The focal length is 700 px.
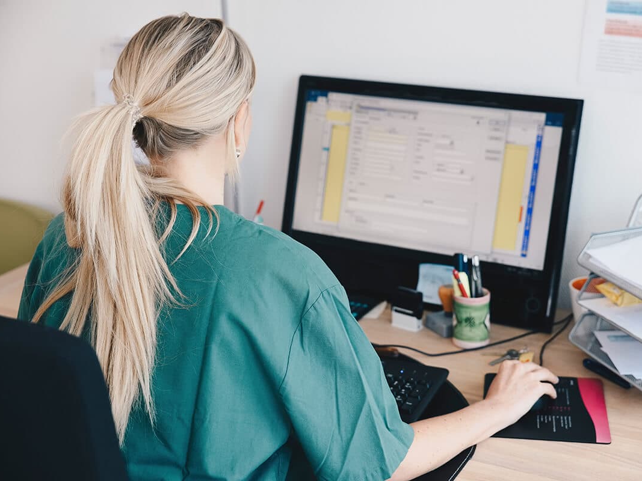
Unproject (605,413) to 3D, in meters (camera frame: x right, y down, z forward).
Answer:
(0.43, 0.26, 1.05)

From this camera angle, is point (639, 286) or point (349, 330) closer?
point (349, 330)

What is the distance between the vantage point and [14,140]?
72.9 inches

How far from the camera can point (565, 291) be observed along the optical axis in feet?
4.66

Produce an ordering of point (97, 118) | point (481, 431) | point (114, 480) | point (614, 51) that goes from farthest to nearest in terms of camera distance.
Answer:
point (614, 51)
point (481, 431)
point (97, 118)
point (114, 480)

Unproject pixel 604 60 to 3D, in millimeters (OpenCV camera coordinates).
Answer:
(528, -335, 1284)

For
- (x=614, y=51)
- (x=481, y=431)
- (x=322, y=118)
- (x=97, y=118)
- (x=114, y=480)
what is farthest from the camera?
(x=322, y=118)

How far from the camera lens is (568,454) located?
0.96 meters

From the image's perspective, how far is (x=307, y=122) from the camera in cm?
152

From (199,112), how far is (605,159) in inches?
33.2

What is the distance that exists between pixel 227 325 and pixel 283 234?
0.14 m

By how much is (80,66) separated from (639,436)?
57.7 inches

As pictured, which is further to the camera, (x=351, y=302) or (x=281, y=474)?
(x=351, y=302)

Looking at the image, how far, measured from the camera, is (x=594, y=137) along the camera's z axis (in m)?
1.32

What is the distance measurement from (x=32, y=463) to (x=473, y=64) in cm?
110

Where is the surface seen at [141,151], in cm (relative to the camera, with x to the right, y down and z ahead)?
(-23, -11, 89)

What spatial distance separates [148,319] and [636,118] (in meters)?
0.98

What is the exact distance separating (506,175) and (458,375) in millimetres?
406

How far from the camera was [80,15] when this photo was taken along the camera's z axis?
1693mm

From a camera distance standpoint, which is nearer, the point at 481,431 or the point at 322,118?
the point at 481,431

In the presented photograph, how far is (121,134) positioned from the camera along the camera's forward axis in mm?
798

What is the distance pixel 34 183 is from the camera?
1.87 m

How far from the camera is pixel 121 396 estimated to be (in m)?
0.79
